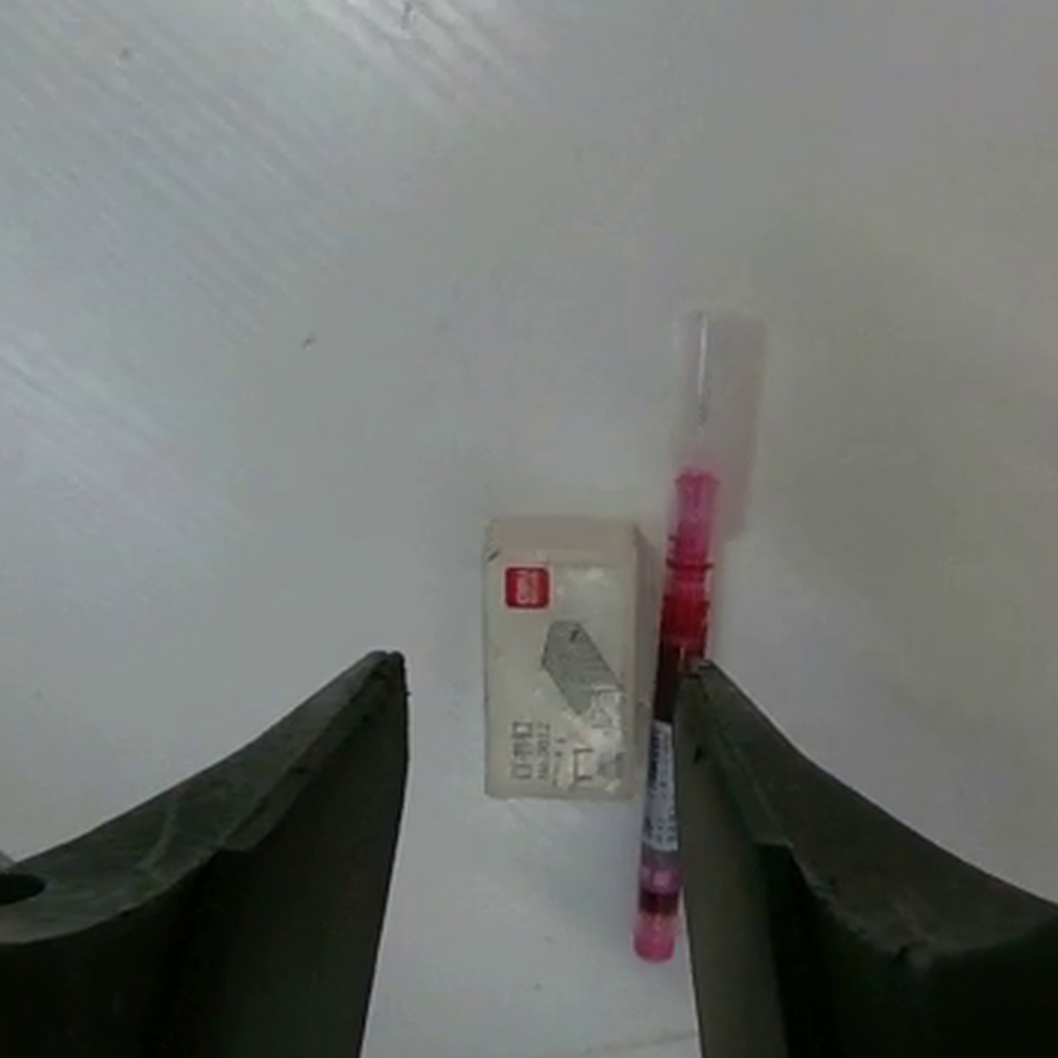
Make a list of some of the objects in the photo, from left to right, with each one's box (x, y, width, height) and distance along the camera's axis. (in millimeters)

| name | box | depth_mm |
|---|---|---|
| white small box | [484, 517, 161, 282] | 224 |
| pink pen | [633, 315, 128, 648] | 224 |

